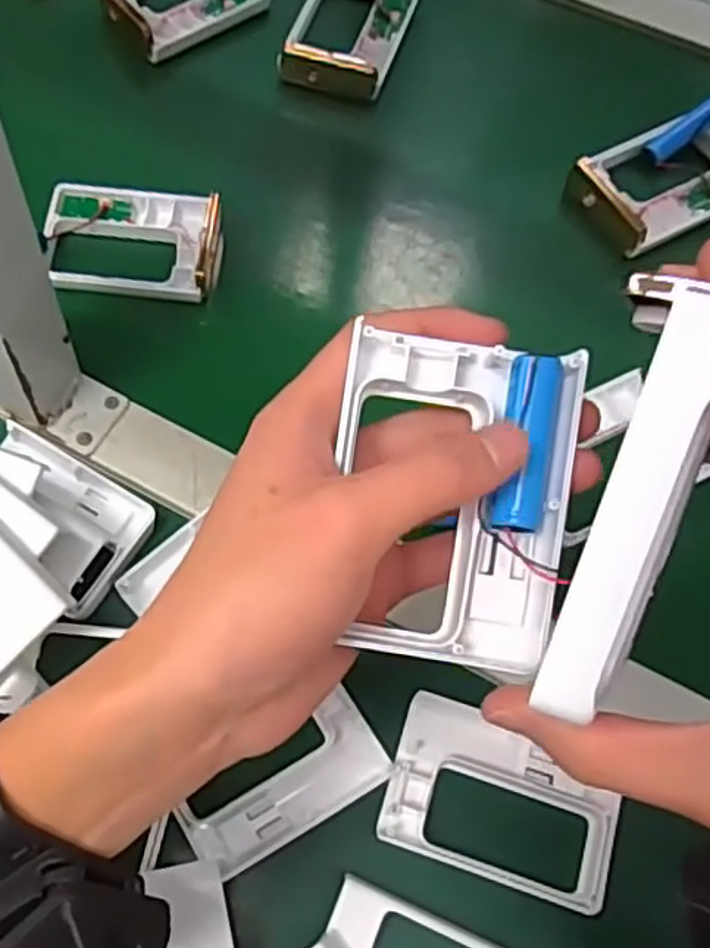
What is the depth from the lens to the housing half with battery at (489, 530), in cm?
24.2
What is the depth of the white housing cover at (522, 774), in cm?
36.7
